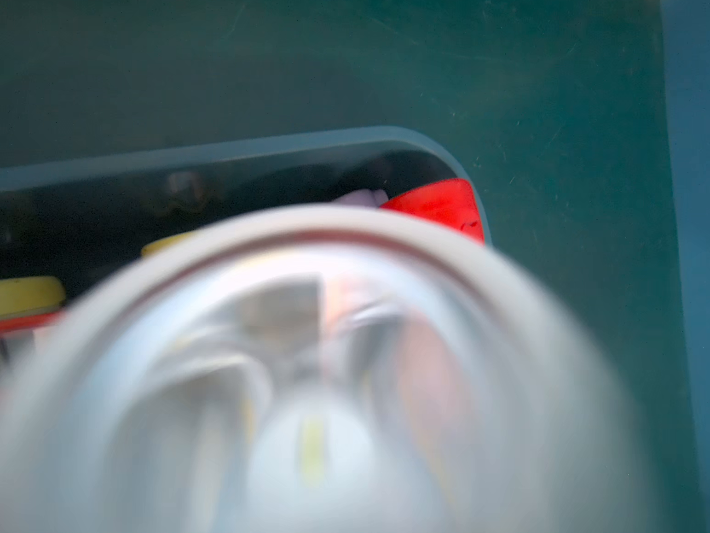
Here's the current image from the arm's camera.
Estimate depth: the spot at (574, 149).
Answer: 28.7 centimetres.
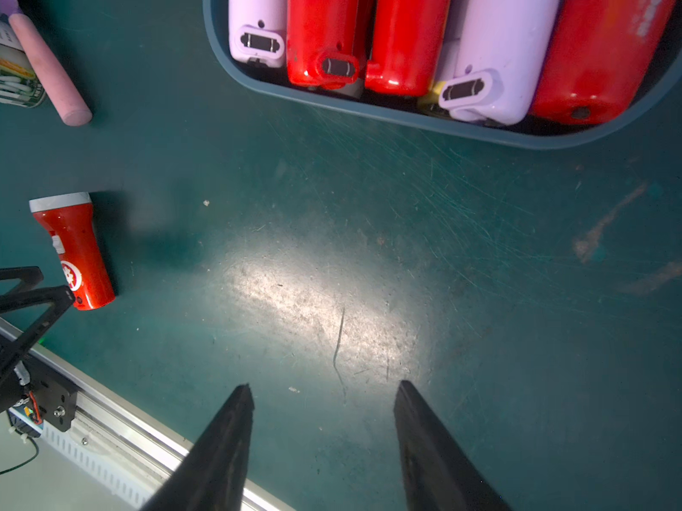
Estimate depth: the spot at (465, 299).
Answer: 23.6 centimetres.
